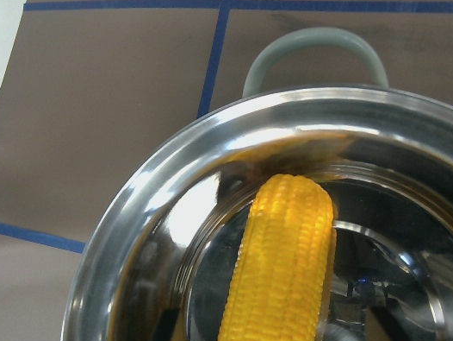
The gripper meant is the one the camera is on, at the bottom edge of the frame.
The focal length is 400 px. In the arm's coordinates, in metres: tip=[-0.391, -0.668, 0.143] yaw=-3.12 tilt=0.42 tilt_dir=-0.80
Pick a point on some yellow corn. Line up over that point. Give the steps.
Yellow corn: at (266, 337)
Where the gripper would land: (291, 312)
Error right in the picture: about -0.012 m
Error up in the picture: about -0.013 m
Picture right, in the arm's axes = (cos(yaw), sin(yaw)) = (cos(-3.12), sin(-3.12)) = (-1.000, -0.022)
Picture up, in the arm's axes = (-sin(yaw), cos(yaw)) = (0.022, -1.000)
Move = error right * picture right + error up * picture up = -0.012 * (-1.000, -0.022) + (-0.013) * (0.022, -1.000) = (0.012, 0.013) m
New position = tip + move = (-0.391, -0.668) + (0.012, 0.013) = (-0.379, -0.655) m
Length of the move = sqrt(0.012^2 + 0.013^2) = 0.018 m
Lined up before the move (within 0.02 m)? 0.018 < 0.02, so yes
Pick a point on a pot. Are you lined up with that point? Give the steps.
Pot: at (415, 172)
Where the gripper would land: (291, 312)
Error right in the picture: about 0.064 m
Error up in the picture: about 0.067 m
Picture right, in the arm's axes = (cos(yaw), sin(yaw)) = (cos(-3.12), sin(-3.12)) = (-1.000, -0.022)
Picture up, in the arm's axes = (-sin(yaw), cos(yaw)) = (0.022, -1.000)
Move = error right * picture right + error up * picture up = 0.064 * (-1.000, -0.022) + 0.067 * (0.022, -1.000) = (-0.063, -0.068) m
New position = tip + move = (-0.391, -0.668) + (-0.063, -0.068) = (-0.454, -0.736) m
Length of the move = sqrt((-0.063)^2 + (-0.068)^2) = 0.093 m
Lined up (within 0.02 m)? 0.093 >= 0.02, so no
